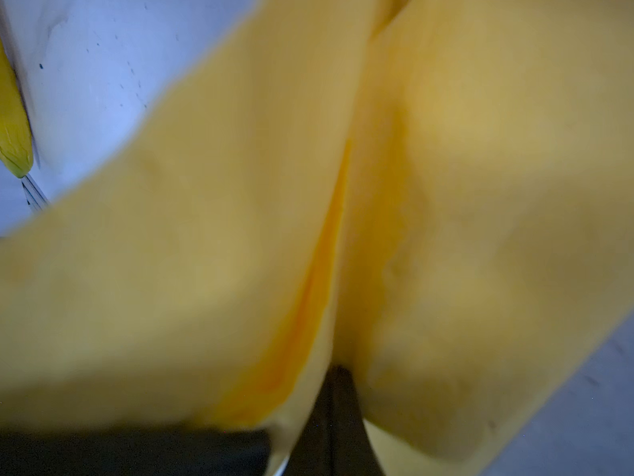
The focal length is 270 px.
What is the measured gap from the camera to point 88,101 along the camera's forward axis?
17.4 cm

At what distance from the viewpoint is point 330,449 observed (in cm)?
6.5

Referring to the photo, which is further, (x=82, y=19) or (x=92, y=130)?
(x=92, y=130)

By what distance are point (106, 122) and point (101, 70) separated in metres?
0.027

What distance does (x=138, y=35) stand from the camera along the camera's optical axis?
0.386 feet

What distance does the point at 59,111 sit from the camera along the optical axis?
21.6 cm

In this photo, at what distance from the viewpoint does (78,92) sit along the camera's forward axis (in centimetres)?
18.0

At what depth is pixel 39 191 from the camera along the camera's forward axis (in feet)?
1.173

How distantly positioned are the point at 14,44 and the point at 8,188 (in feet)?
0.920

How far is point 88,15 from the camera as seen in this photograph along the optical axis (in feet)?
0.464

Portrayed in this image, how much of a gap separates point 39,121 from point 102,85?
184mm

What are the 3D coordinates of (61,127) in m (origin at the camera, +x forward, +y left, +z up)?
(0.225, 0.206, 0.084)

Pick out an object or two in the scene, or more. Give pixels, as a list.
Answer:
- paper napkin [448,205]

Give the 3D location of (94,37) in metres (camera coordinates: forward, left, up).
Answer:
(0.144, 0.117, 0.099)

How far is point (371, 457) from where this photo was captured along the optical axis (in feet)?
0.201

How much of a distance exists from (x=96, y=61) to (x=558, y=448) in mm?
240

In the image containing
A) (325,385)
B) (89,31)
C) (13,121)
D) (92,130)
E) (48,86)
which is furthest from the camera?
(13,121)

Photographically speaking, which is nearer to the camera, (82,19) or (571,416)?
(571,416)
